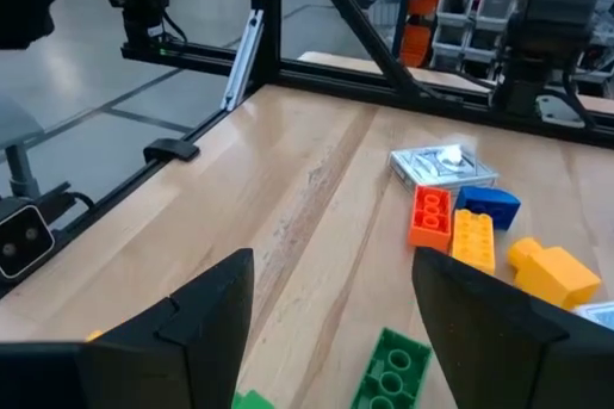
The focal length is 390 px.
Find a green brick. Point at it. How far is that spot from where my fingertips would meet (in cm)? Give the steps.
Where the fingertips would meet: pixel (332, 262), depth: about 10.9 cm
Green brick: pixel (390, 389), depth: about 22.0 cm
Ahead = object depth - fingertip depth = 22.0 - 10.9 = 11.1 cm
Right of the fingertips: about 4.4 cm
Down from the fingertips: about 9.2 cm
Straight-line distance = sqrt(ahead^2 + right^2 + down^2) = sqrt(11.1^2 + 4.4^2 + 9.2^2) = 15.1 cm
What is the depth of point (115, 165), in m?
1.825
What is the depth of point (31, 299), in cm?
27.6
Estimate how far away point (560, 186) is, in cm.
41.5
